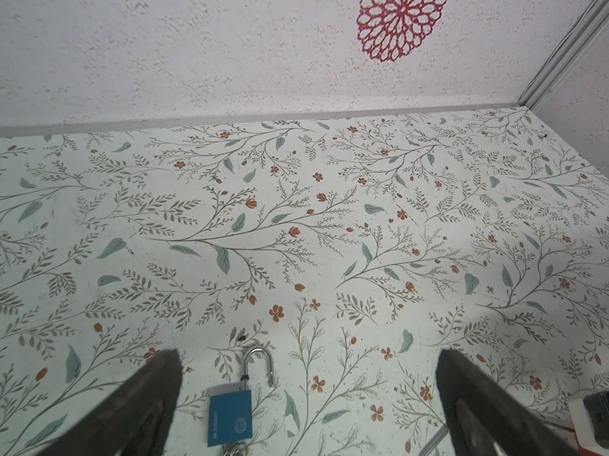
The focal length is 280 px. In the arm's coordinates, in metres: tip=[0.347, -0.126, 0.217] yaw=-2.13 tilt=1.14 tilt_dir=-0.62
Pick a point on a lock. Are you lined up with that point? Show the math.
Lock: at (232, 405)
Going straight down, the gripper lands at: (275, 414)
Offset right in the picture ~ -0.040 m
Offset up in the picture ~ 0.005 m
Picture right, in the arm's axes = (cos(yaw), sin(yaw)) = (cos(-2.13), sin(-2.13)) = (-0.531, -0.848)
Picture up, in the arm's axes = (-sin(yaw), cos(yaw)) = (0.848, -0.531)
Move = offset right * picture right + offset up * picture up = -0.040 * (-0.531, -0.848) + 0.005 * (0.848, -0.531) = (0.025, 0.031) m
Goal = tip + move = (0.347, -0.126) + (0.025, 0.031) = (0.372, -0.095) m
Length of the move = sqrt(0.025**2 + 0.031**2) = 0.040 m
Lined up (within 0.02 m)? 0.040 >= 0.02, so no
